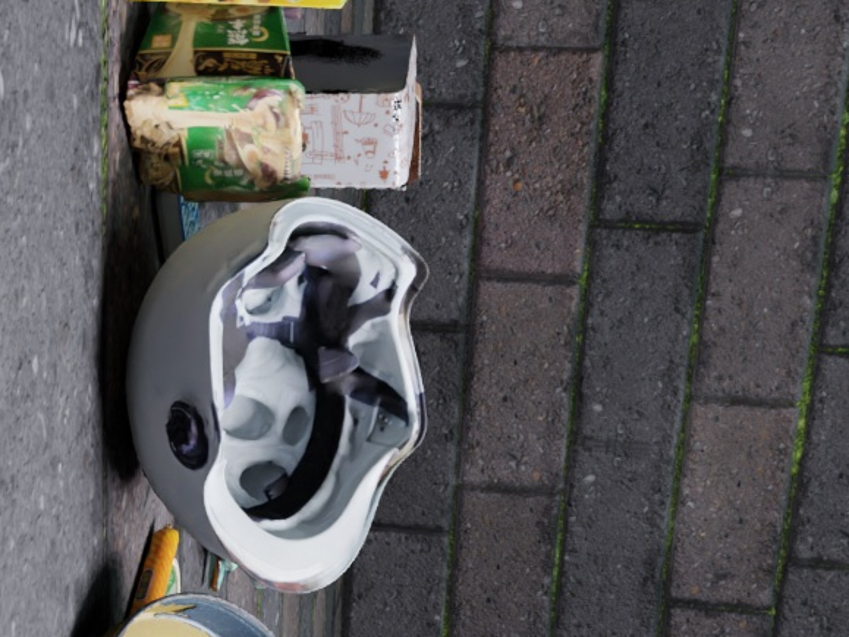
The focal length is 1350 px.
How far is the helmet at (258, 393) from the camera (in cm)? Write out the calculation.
Opposite edges: (291, 198), (291, 592)
Physical span ≈ 26.9 cm
Apparent span = 592 - 198 = 394 px
Distance = focal length × physical span / apparent span = 1350 × 26.9 / 394 = 92.2 cm
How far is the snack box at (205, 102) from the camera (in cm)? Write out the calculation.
Opposite edges: (215, 4), (215, 201)
Physical span ≈ 13.0 cm
Apparent span = 201 - 4 = 197 px
Distance = focal length × physical span / apparent span = 1350 × 13.0 / 197 = 89.1 cm
